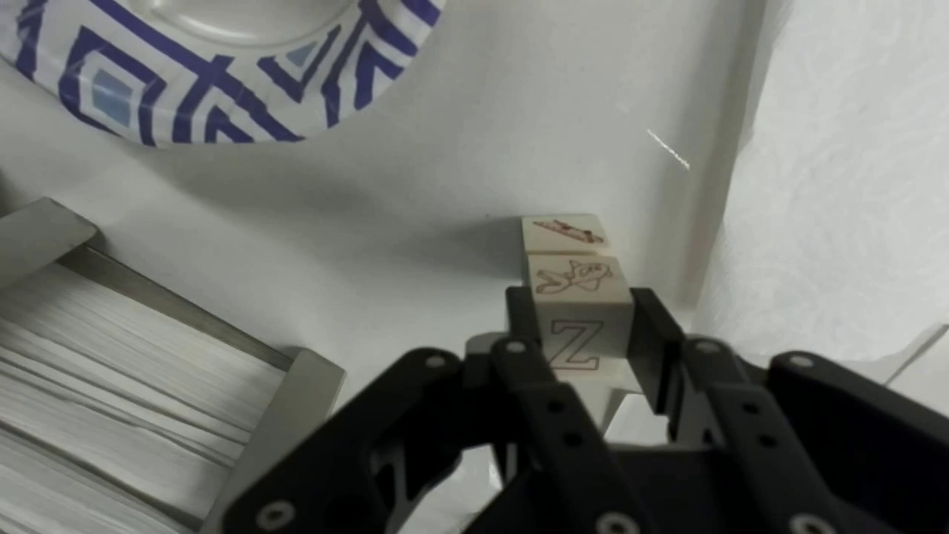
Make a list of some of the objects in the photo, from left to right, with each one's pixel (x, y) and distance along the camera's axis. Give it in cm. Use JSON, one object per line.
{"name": "blue patterned paper plate", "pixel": [122, 72], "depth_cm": 16.3}
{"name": "white paper towel", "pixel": [832, 239], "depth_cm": 19.7}

